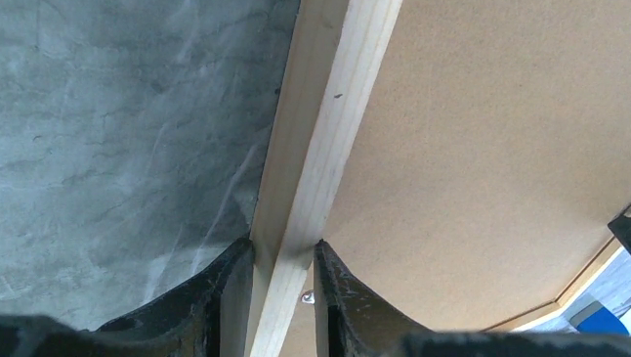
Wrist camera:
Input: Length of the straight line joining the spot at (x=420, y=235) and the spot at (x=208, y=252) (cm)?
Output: Approximately 10.0 centimeters.
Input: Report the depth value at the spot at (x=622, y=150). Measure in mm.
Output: Approximately 250 millimeters.
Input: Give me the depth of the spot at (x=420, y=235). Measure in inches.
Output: Approximately 7.8 inches.
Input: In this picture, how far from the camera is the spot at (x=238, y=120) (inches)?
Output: Approximately 4.7 inches.
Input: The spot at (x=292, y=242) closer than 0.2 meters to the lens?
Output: Yes.
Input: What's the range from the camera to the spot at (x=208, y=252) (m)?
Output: Approximately 0.147 meters.
